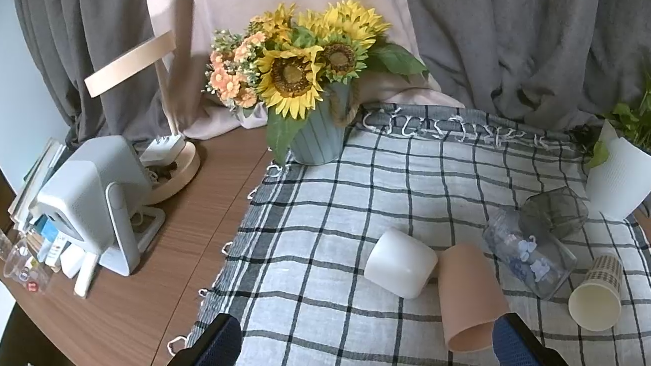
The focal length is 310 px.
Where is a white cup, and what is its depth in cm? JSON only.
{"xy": [400, 263], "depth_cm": 31.6}
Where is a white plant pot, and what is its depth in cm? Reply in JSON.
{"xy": [622, 179], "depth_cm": 36.0}
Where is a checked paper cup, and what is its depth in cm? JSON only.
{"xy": [597, 297], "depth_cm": 28.0}
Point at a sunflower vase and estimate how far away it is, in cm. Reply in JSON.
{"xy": [315, 134], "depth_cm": 46.2}
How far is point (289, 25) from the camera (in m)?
0.323
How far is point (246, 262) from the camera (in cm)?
38.7
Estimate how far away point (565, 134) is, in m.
0.509
